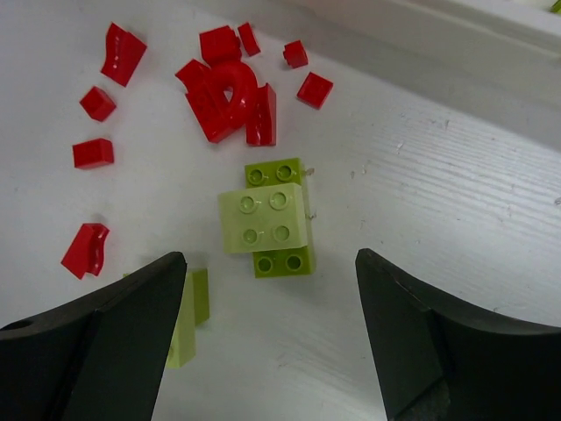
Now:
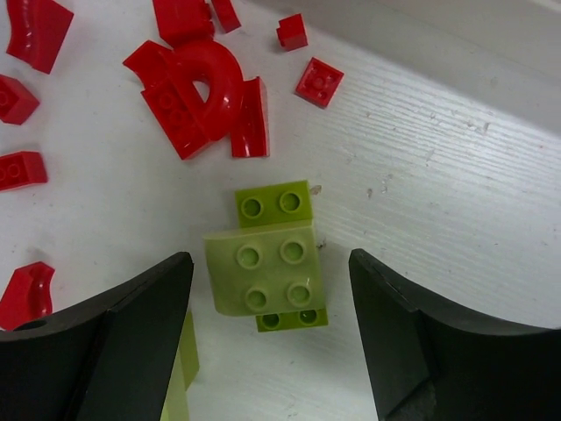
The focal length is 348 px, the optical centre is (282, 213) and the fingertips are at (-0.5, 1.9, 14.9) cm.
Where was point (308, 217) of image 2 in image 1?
[298, 184]
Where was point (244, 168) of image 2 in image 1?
[256, 153]
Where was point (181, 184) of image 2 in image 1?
[208, 163]
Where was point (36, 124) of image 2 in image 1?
[112, 122]
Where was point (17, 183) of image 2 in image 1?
[93, 161]
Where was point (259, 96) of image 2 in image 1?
[267, 97]
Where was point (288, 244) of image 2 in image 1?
[275, 194]
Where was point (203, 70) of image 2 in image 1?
[230, 81]
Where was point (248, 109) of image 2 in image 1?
[259, 107]
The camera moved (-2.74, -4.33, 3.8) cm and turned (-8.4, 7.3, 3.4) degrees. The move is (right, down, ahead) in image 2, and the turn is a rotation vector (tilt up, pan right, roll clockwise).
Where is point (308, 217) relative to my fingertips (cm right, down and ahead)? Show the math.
Same point in image 1: (298, 184)
Lens distortion: small
With the camera's turn undone = (298, 184) rotated by (8.4, -7.3, -3.4) degrees = (250, 132)
Parallax in y = 132 - 217 = -85 px
Pixels from centre = 132 - 213 = -81 px
Depth = (focal length · move down - pixels from centre · move ahead) / parallax = (348 · (-4.33) - (-81) · 3.8) / (-85) = (-1506.84 - (-307.8)) / (-85) = -1199.04 / (-85) = 14.1 cm
Right of the camera = (x - centre x) · depth / focal length = (308 - 282) · 14.1 / 348 = 1.1 cm
Down from the camera = (y - centre y) · depth / focal length = (217 - 213) · 14.1 / 348 = 0.2 cm
From the fingertips = (right, down, depth) - fingertips = (1.1, 0.2, 14.1) - (-0.5, 1.9, 14.9) = (1.6, -1.7, -0.8) cm
Would closing now pinch that exact spot? maybe
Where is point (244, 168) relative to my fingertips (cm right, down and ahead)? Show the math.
Same point in image 1: (256, 153)
Lens distortion: small
With the camera's turn undone = (256, 153) rotated by (8.4, -7.3, -3.4) degrees = (204, 100)
Parallax in y = 100 - 168 = -68 px
Pixels from centre = 100 - 213 = -113 px
Depth = (focal length · move down - pixels from centre · move ahead) / parallax = (348 · (-4.33) - (-113) · 3.8) / (-68) = (-1506.84 - (-429.4)) / (-68) = -1077.44 / (-68) = 15.8 cm
Right of the camera = (x - centre x) · depth / focal length = (244 - 282) · 15.8 / 348 = -1.7 cm
Down from the camera = (y - centre y) · depth / focal length = (168 - 213) · 15.8 / 348 = -2.0 cm
From the fingertips = (right, down, depth) - fingertips = (-1.7, -2.0, 15.8) - (-0.5, 1.9, 14.9) = (-1.2, -3.9, 0.9) cm
Would closing now pinch that exact spot? no
